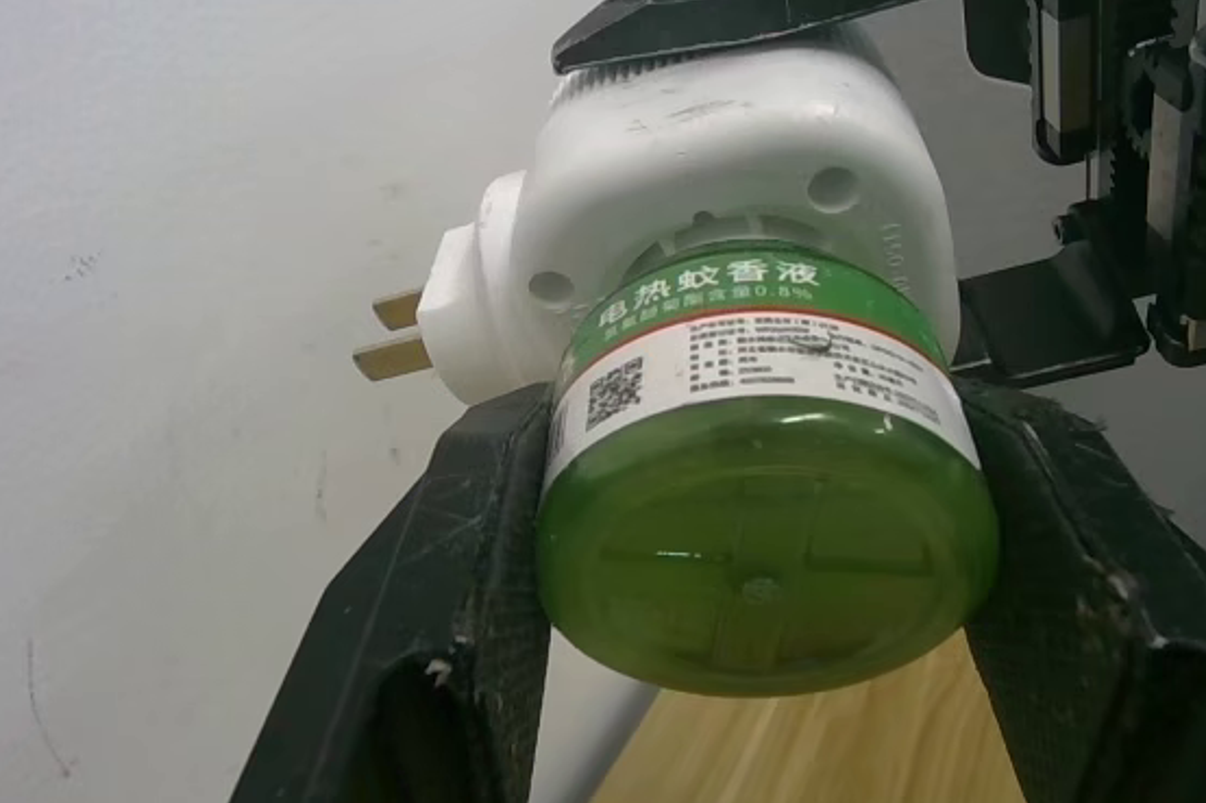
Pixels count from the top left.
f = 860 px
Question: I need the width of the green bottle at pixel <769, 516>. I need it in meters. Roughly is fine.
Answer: The green bottle at pixel <769, 516>: about 0.04 m.

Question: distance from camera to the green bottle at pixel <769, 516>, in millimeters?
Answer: 71 mm, roughly.

